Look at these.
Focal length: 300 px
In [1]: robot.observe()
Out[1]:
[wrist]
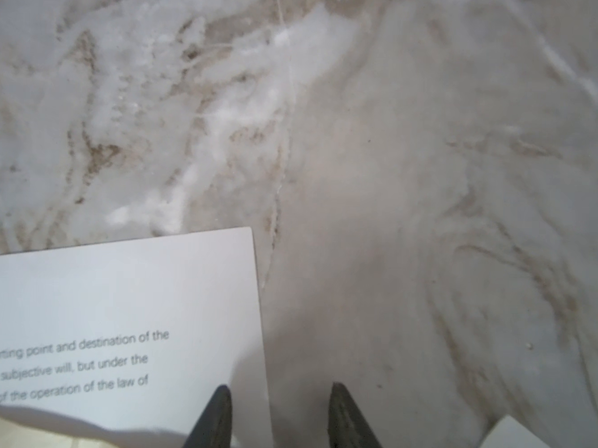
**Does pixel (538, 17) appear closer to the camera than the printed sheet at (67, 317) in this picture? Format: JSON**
{"estimate": false}

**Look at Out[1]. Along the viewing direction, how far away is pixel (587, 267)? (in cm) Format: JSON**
{"estimate_cm": 11.0}

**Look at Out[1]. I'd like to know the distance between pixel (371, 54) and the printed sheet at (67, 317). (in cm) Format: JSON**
{"estimate_cm": 13.5}

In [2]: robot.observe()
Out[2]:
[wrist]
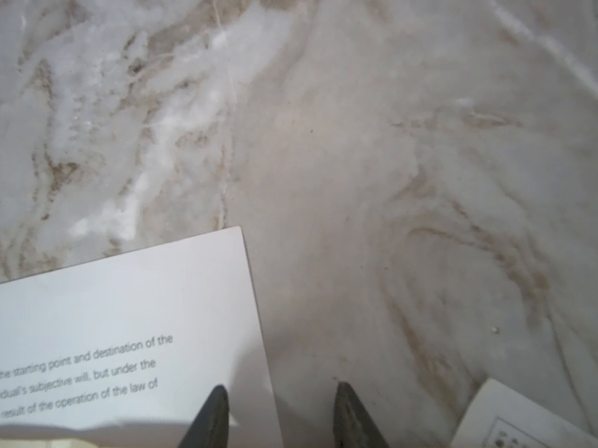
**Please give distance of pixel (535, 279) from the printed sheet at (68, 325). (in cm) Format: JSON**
{"estimate_cm": 15.8}

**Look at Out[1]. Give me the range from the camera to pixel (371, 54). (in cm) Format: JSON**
{"estimate_cm": 11.2}

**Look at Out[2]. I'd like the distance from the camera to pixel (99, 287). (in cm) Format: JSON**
{"estimate_cm": 10.3}

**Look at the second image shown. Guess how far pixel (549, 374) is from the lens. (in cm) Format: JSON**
{"estimate_cm": 9.6}

